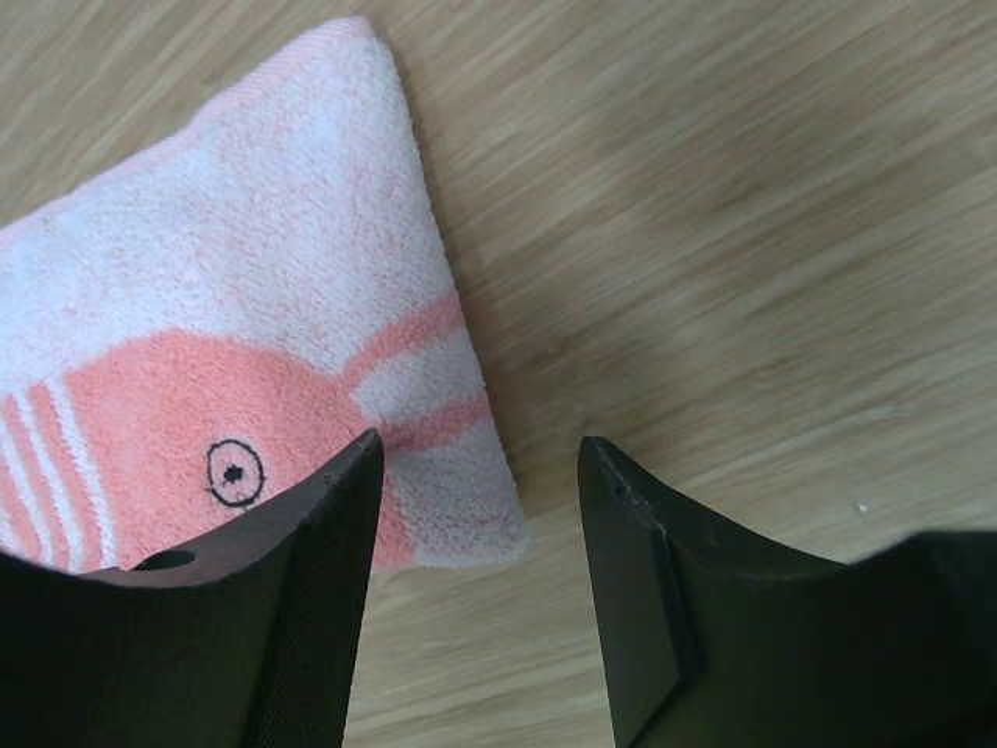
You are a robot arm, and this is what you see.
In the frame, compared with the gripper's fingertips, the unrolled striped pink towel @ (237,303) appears higher.
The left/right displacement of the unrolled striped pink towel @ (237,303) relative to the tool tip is 6.6 centimeters left.
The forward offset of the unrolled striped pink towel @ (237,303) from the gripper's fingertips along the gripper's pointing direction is 3.8 centimeters.
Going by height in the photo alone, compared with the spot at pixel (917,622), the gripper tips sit higher.
